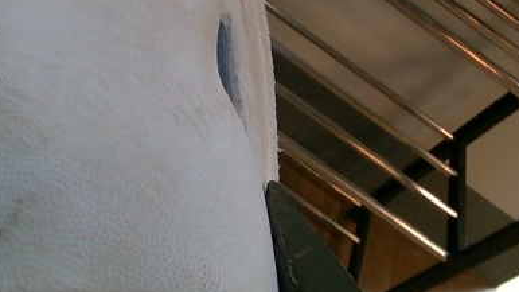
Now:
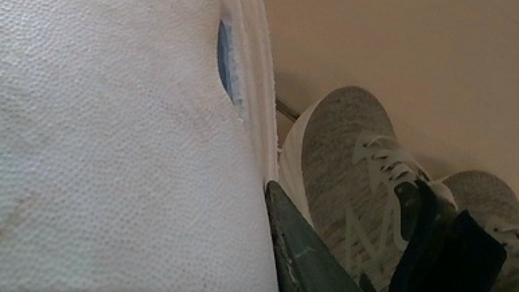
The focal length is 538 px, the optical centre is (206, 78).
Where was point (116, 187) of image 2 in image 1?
moved
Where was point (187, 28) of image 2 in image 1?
moved
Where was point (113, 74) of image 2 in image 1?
moved
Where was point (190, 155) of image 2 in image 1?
moved
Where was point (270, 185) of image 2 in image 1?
on the gripper
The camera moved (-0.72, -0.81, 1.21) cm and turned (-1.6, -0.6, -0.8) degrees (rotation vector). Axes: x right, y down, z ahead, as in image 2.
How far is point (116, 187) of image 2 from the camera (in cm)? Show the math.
In image 1: it moved, so can't triangulate
Depth by eye ≈ 6.0 cm
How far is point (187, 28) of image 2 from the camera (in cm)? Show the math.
In image 1: it moved, so can't triangulate
Depth by eye ≈ 7.7 cm
